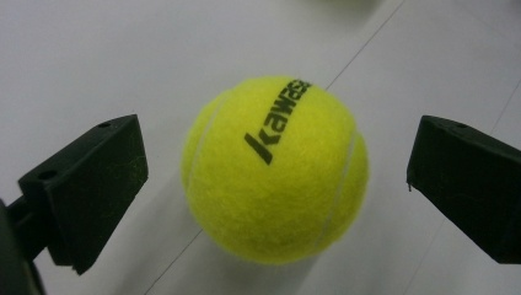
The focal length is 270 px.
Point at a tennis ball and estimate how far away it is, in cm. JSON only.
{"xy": [274, 162], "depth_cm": 6.8}
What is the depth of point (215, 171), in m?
0.073
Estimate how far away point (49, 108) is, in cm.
12.4
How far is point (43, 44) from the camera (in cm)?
13.3
